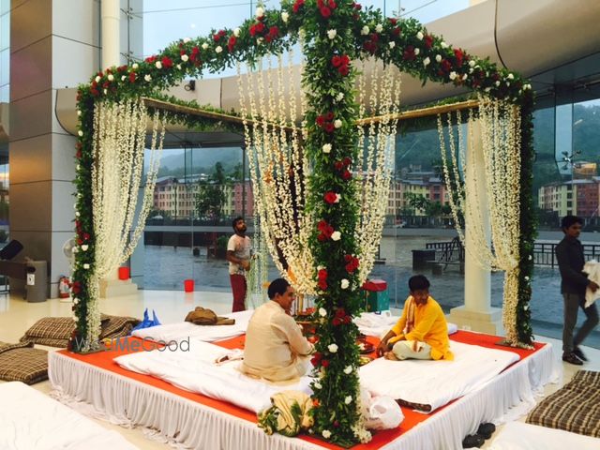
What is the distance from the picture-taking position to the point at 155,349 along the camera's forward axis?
536cm

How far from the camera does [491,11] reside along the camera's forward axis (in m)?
5.41

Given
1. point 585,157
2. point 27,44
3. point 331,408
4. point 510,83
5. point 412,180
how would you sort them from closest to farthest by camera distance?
point 331,408 → point 510,83 → point 585,157 → point 412,180 → point 27,44

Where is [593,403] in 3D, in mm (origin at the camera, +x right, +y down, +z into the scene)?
(2254, 1369, 3896)

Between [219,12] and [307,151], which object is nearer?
[307,151]

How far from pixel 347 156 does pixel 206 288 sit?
29.8ft

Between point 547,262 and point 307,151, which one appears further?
point 547,262

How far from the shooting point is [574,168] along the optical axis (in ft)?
22.1

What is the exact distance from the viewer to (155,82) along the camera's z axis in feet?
15.8

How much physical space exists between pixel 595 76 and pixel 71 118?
907 cm

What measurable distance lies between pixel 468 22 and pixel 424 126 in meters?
1.31

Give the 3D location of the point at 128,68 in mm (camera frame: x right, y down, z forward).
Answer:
(-1639, -1495, 4867)

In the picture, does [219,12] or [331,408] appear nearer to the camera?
[331,408]

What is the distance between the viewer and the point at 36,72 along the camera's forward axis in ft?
34.8

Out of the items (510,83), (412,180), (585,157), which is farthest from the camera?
(412,180)

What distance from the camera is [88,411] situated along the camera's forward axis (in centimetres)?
447

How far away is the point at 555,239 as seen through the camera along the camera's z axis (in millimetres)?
7094

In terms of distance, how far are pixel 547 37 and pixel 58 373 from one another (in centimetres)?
577

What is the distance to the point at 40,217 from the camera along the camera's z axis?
10.5 metres

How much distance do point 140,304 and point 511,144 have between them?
728 cm

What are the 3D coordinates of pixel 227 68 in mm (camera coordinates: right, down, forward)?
(-632, -1357, 4418)

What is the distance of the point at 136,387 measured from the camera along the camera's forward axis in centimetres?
418

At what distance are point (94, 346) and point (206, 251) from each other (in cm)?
661
